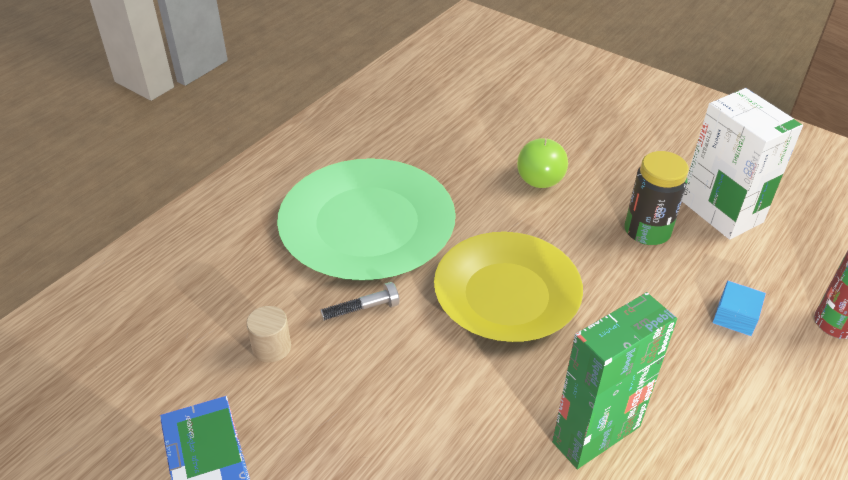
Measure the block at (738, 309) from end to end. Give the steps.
Real size ≈ 5.6 cm
Edges: (732, 329), (746, 287)
Size in the image = sqrt((746 - 732)^2 + (329 - 287)^2) = 44 px
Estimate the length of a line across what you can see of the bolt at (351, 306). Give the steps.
Real size ≈ 9.6 cm
Edges: (321, 317), (397, 292)
Size in the image = sqrt((397 - 321)^2 + (317 - 292)^2) = 80 px
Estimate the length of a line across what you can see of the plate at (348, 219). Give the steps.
Real size ≈ 23.8 cm
Edges: (278, 219), (454, 219)
Size in the image = 454 - 278 = 176 px
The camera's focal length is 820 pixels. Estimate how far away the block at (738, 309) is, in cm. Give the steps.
Depth = focal length * real size / size in the image = 820 * 5.6 / 44 = 104.4 cm
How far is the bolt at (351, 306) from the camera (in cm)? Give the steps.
Depth = focal length * real size / size in the image = 820 * 9.6 / 80 = 98.4 cm
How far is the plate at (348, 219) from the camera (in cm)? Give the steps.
Depth = focal length * real size / size in the image = 820 * 23.8 / 176 = 110.9 cm
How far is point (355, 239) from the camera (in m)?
1.105
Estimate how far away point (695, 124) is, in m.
1.298
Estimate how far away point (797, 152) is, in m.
1.249
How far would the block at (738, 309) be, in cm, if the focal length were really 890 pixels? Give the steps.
Depth = focal length * real size / size in the image = 890 * 5.6 / 44 = 113.3 cm
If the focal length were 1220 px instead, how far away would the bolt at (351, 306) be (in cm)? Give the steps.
Depth = focal length * real size / size in the image = 1220 * 9.6 / 80 = 146.4 cm
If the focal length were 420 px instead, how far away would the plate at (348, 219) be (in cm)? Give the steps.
Depth = focal length * real size / size in the image = 420 * 23.8 / 176 = 56.8 cm
